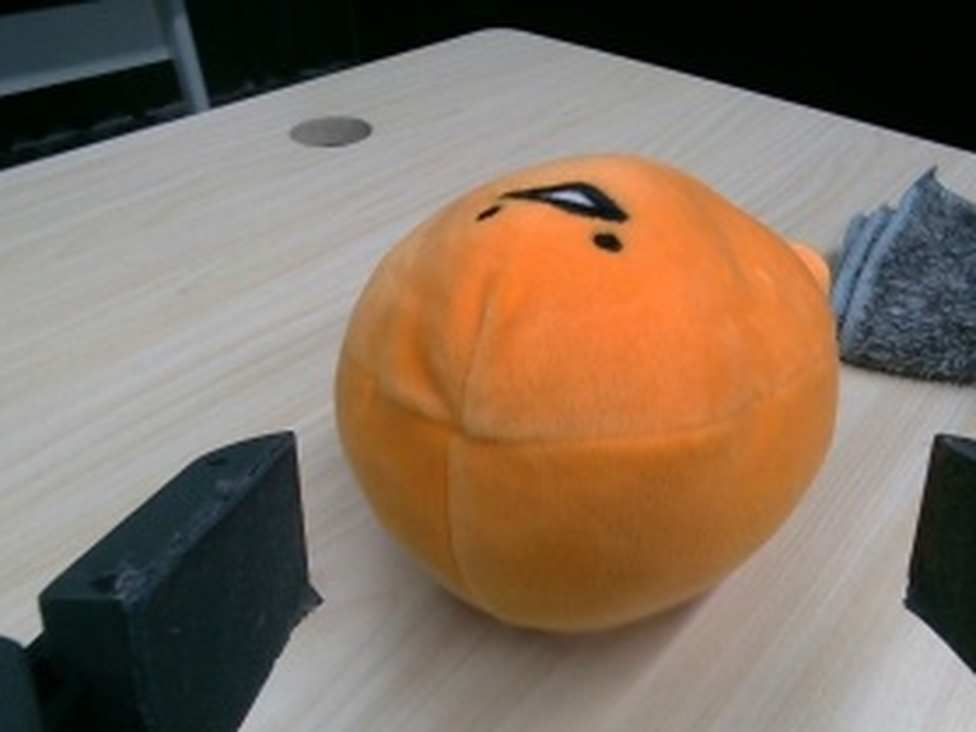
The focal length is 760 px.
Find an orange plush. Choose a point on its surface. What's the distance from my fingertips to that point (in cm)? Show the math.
Where the fingertips would meet: at (607, 471), depth ≈ 11.4 cm
Orange plush: at (585, 373), depth ≈ 13.6 cm
Ahead = object depth − fingertip depth = 13.6 − 11.4 = 2.2 cm
Right of the fingertips ≈ -0.2 cm
Down from the fingertips ≈ -1.6 cm
Distance = √(ahead² + right² + down²) = √(2.2² + (-0.2)² + (-1.6)²) = 2.7 cm
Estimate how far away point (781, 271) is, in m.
0.18
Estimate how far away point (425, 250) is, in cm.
15.6
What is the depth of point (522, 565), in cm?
14.7
